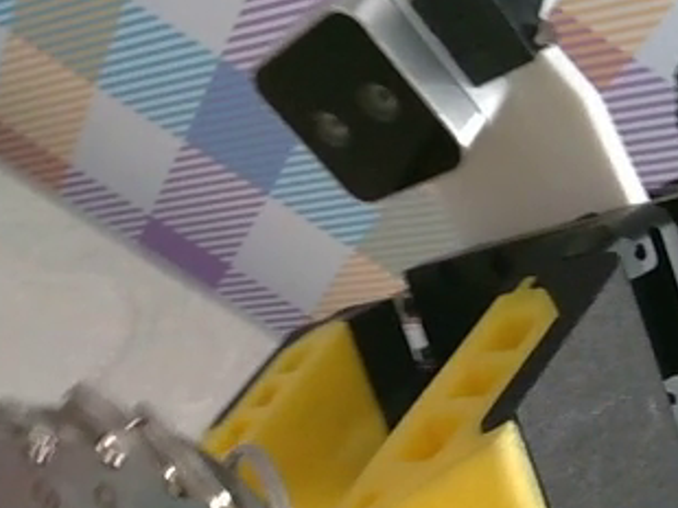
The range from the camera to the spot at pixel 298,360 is 196 millimetres.
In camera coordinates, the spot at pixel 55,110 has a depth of 780 millimetres.
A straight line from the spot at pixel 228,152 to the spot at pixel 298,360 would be 573 millimetres long.
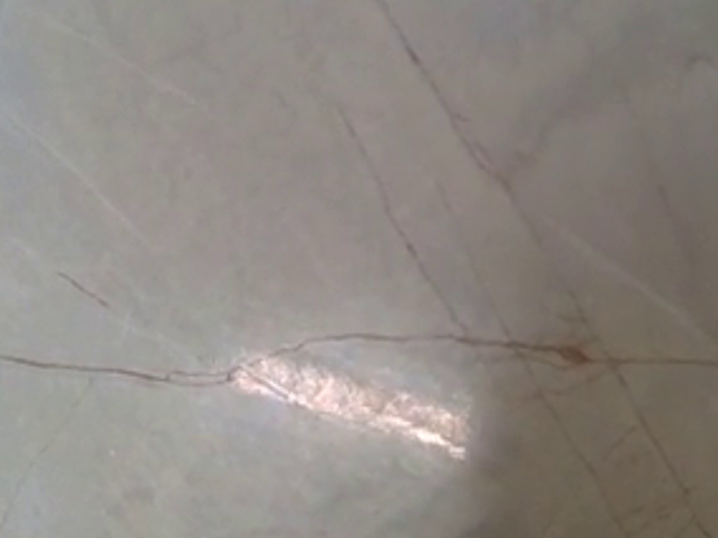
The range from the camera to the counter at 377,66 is 83 millimetres.
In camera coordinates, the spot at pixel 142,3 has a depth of 91 millimetres.
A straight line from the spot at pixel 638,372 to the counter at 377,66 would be 33 millimetres long.
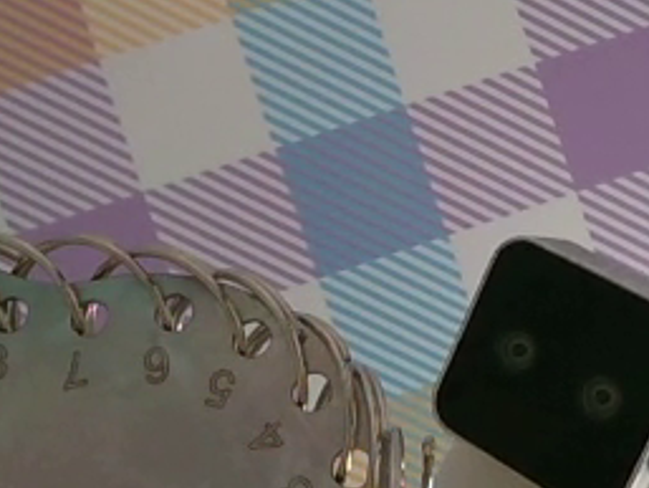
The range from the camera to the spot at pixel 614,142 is 630 millimetres.
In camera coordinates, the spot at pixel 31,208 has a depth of 639 millimetres.
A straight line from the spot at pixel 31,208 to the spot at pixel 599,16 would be 383 millimetres long.
